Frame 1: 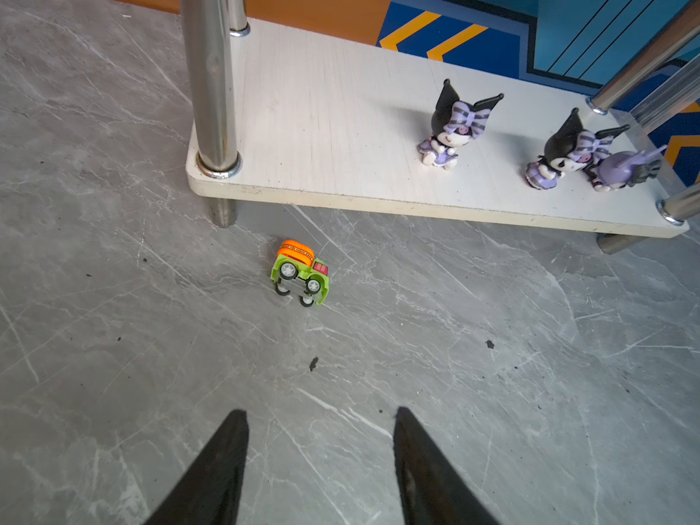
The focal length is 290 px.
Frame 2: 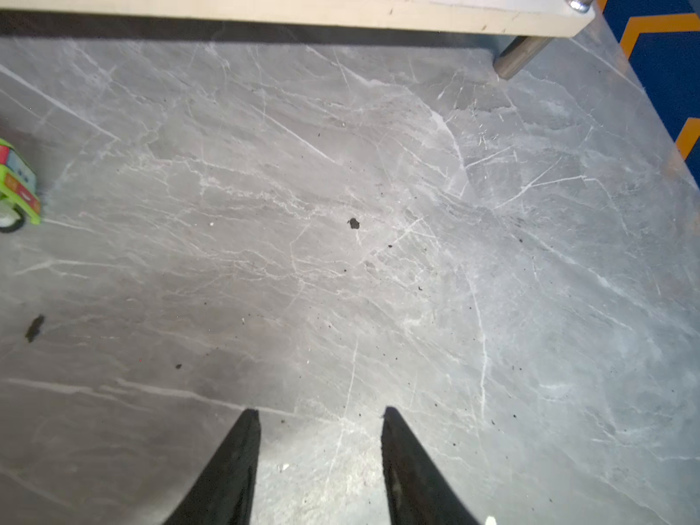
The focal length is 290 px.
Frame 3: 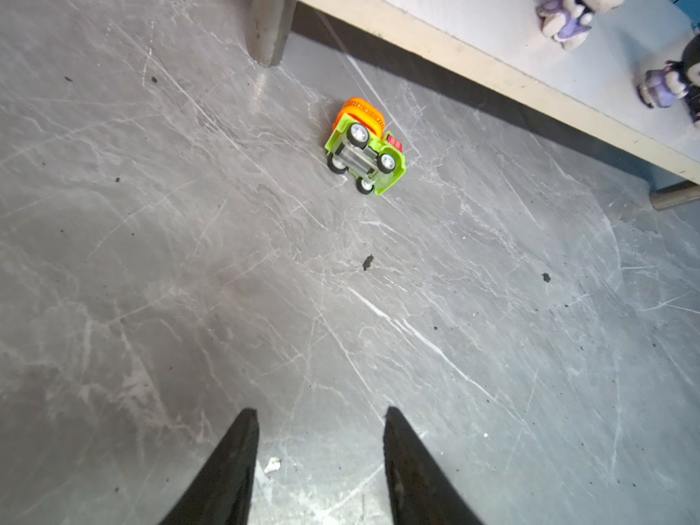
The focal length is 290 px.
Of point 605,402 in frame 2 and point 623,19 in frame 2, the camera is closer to point 605,402 in frame 2.
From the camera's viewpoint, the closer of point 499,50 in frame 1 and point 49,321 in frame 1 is point 49,321 in frame 1.
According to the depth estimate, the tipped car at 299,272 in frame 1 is 226 mm from the camera.
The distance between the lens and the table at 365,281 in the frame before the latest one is 187 mm.
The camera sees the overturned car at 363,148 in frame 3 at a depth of 169 mm.
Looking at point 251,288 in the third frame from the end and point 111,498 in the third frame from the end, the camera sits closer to point 111,498 in the third frame from the end.
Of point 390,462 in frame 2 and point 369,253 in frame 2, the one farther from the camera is point 369,253 in frame 2.
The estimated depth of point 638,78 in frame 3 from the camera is 258 mm.
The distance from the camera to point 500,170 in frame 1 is 294 mm.
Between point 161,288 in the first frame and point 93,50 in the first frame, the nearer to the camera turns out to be point 161,288 in the first frame.
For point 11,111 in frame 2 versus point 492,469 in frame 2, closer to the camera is point 11,111 in frame 2.
